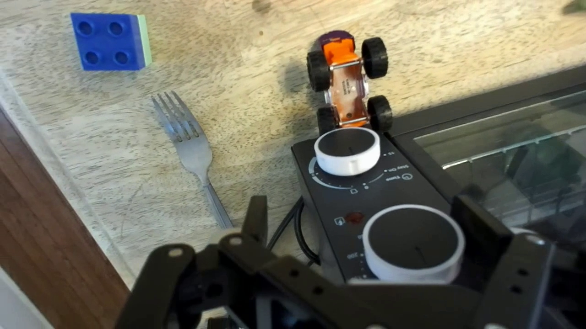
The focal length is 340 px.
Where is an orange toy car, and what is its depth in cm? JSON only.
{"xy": [346, 87], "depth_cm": 24.5}
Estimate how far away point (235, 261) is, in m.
0.105
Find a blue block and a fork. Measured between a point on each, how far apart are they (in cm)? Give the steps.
Blue block: pixel (110, 44), depth ≈ 19.7 cm
Fork: pixel (195, 145), depth ≈ 27.3 cm
Offset in the image plane ≈ 6.2 cm
Depth offset = 27.3 − 19.7 = 7.6 cm
Total distance = √(offset in the image plane² + depth offset²) = √(6.2² + 7.6²) = 9.8 cm
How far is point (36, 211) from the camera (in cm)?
123.6
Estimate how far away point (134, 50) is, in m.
0.202
